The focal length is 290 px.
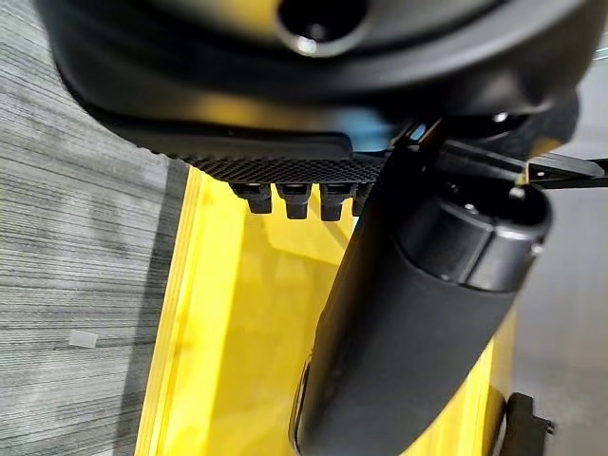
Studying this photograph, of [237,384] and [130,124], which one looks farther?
[237,384]

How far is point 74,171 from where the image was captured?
0.465 m

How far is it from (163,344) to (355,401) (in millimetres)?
446

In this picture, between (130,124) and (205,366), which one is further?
(205,366)

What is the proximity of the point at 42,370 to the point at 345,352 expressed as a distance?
1.978 feet

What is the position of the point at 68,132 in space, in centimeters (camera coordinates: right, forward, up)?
(-40.1, 45.9, 17.2)

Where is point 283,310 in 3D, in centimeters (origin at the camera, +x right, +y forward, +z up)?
(-7.1, 58.1, -14.3)

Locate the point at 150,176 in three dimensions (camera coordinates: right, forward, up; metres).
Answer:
(-0.317, 0.544, 0.120)

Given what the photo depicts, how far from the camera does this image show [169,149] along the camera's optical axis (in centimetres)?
6.3

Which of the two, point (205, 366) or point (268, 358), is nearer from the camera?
point (205, 366)

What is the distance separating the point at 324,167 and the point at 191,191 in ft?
1.431

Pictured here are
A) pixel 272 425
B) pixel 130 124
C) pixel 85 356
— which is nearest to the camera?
pixel 130 124

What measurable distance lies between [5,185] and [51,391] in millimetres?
326

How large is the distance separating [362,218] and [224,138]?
0.111 ft

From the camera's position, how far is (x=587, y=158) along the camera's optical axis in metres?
0.552

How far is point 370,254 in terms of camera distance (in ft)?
0.201

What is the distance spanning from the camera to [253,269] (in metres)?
0.523

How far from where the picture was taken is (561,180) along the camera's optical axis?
0.562 meters

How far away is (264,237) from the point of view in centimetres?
53.9

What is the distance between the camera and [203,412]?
0.463m

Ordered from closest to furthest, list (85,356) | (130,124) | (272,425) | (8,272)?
(130,124) < (8,272) < (85,356) < (272,425)

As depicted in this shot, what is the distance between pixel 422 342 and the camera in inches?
2.47

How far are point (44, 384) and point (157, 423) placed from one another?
20.6cm
